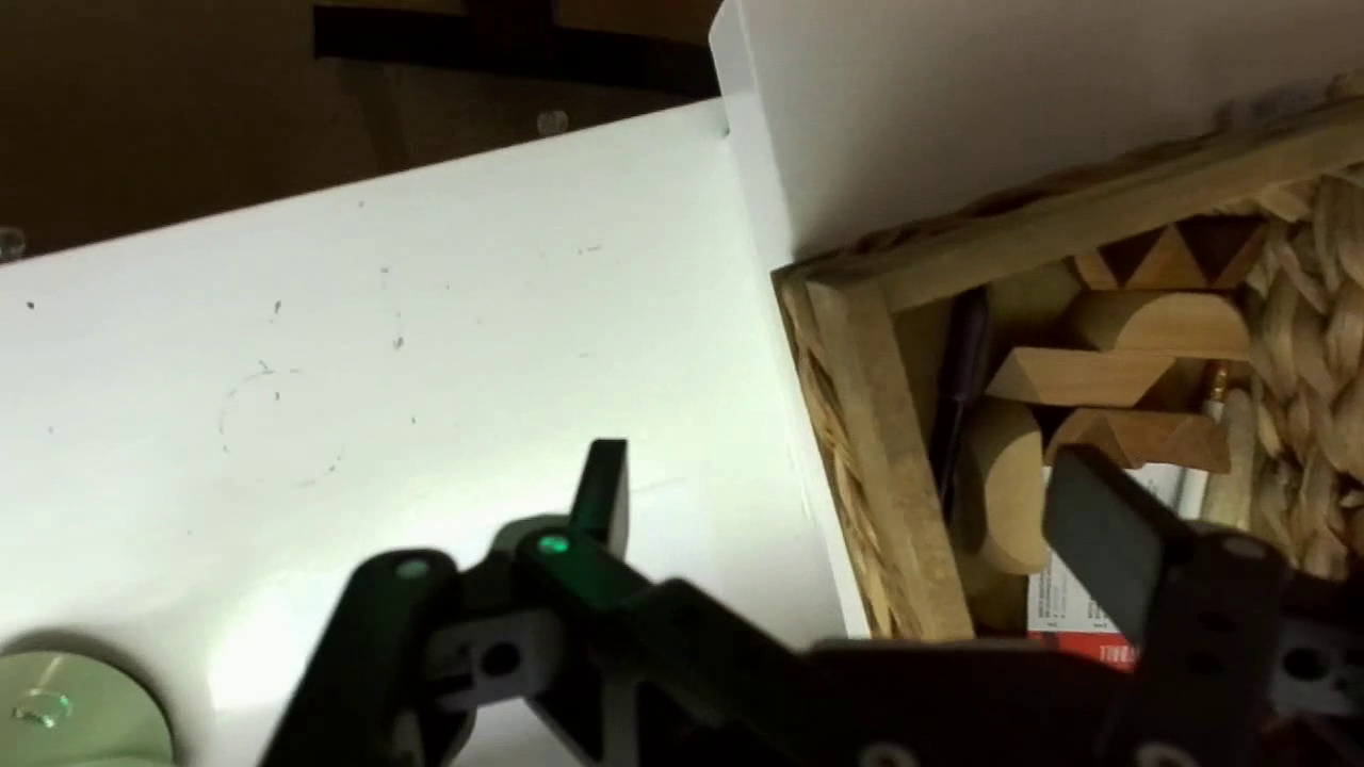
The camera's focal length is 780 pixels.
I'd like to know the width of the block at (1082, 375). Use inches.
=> About 0.8 inches.
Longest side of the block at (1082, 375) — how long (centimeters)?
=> About 6.1 centimeters.
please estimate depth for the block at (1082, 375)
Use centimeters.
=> About 29.3 centimeters.
